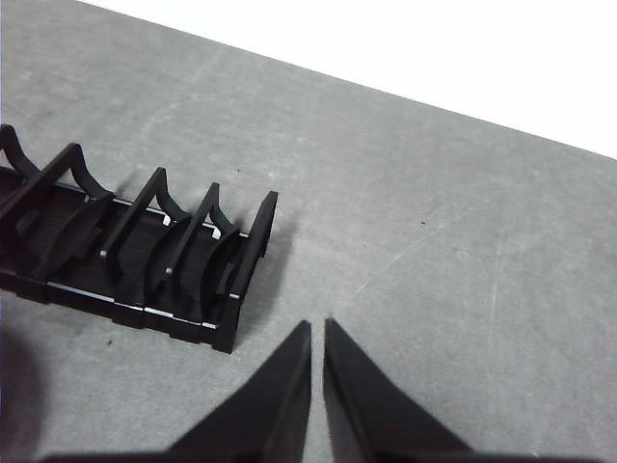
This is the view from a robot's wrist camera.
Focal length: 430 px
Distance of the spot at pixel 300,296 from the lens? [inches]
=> The spot at pixel 300,296 sits about 15.9 in away.
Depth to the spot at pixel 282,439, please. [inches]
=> Approximately 3.1 in.
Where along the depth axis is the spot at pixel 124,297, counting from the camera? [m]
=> Its depth is about 0.336 m.
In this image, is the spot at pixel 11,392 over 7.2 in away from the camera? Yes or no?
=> yes
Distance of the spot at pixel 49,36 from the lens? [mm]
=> About 605 mm from the camera.
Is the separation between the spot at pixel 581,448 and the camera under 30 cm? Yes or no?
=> no
